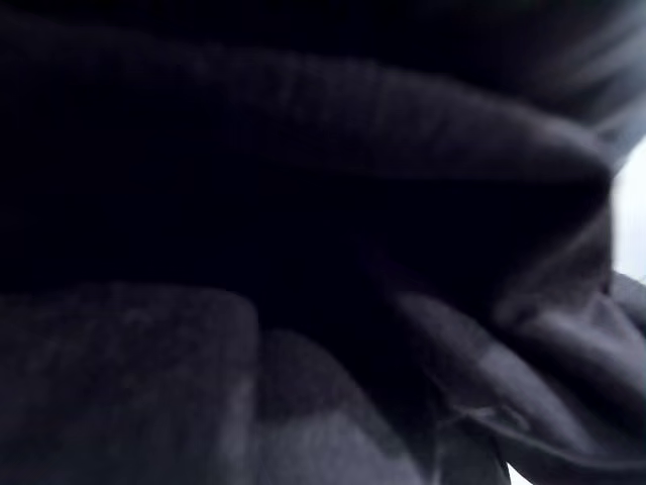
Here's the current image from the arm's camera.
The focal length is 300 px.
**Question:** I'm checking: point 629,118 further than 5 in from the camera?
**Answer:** No.

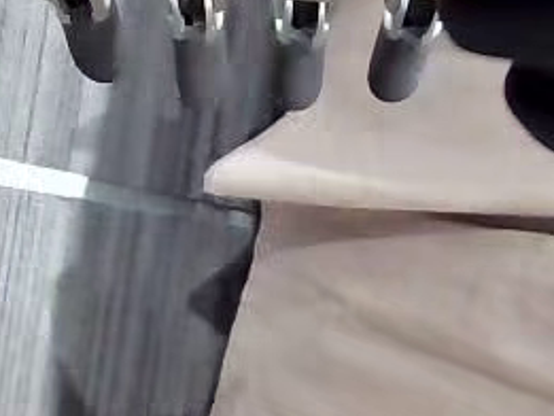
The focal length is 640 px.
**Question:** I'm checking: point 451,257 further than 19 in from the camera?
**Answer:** No.

